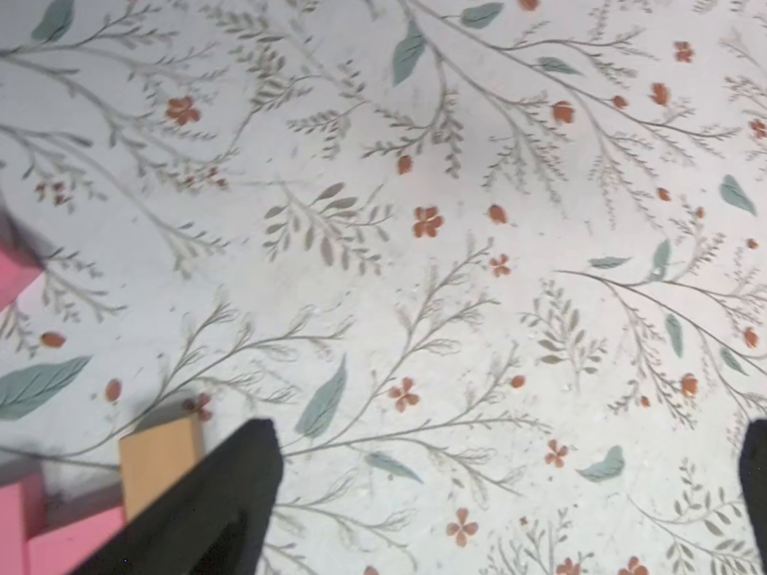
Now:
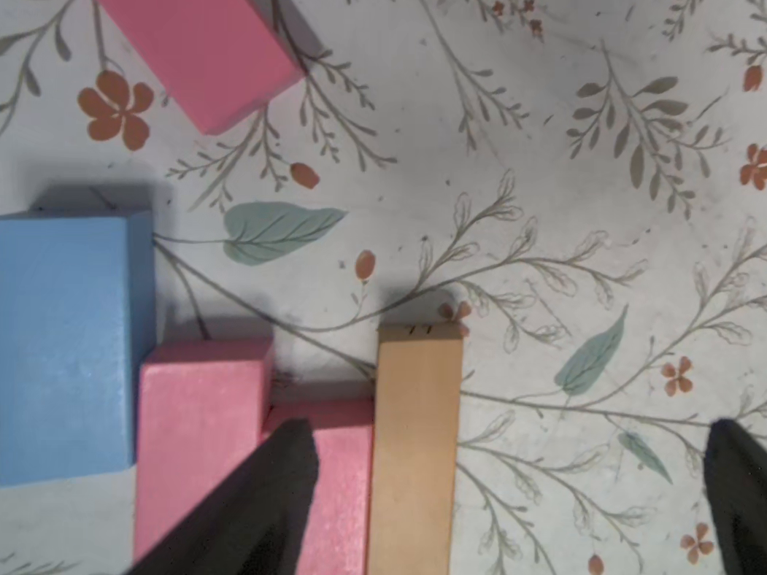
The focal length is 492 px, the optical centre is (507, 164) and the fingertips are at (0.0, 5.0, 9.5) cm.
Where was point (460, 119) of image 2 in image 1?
[173, 262]
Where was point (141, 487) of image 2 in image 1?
out of view
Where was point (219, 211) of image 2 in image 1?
out of view
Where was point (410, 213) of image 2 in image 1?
[145, 341]
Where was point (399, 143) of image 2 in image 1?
[127, 294]
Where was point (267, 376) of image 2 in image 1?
[33, 499]
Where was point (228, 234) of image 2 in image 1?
out of view
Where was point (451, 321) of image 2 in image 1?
[194, 411]
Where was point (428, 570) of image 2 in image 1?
out of view
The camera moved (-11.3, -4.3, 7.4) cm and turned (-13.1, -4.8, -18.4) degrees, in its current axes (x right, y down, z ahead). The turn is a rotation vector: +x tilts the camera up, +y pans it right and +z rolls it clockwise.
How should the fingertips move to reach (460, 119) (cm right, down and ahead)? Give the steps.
Same point in image 1: (173, 262)
Lens distortion: small
Corrected for the turn = (173, 262) rotated by (13.1, 4.8, 18.4) degrees = (233, 50)
Parallax in x = 233 - 460 = -227 px
Pixels from centre = 233 - 507 = -274 px
Depth = (focal length * move right - pixels from centre * move ahead) / parallax = (492 * (-11.3) - (-274) * 7.4) / (-227) = (-5559.6 - (-2027.6)) / (-227) = -3532 / (-227) = 15.6 cm
Right of the camera = (x - centre x) * depth / focal length = (460 - 507) * 15.6 / 492 = -1.5 cm
Down from the camera = (y - centre y) * depth / focal length = (119 - 164) * 15.6 / 492 = -1.4 cm
From the fingertips = (right, down, depth) - fingertips = (-1.5, -1.4, 15.6) - (0.0, 5.0, 9.5) = (-1.5, -6.4, 6.1) cm
Would closing now pinch that exact spot? no
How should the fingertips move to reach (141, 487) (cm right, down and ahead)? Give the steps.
Same point in image 1: out of view, so can't triangulate
Depth ≈ 12.3 cm
Right of the camera ≈ -9.2 cm
Down from the camera ≈ 7.6 cm
From the fingertips = (right, down, depth) - fingertips = (-9.2, 7.6, 12.3) - (0.0, 5.0, 9.5) = (-9.2, 2.6, 2.8) cm
Would closing now pinch that exact spot? no
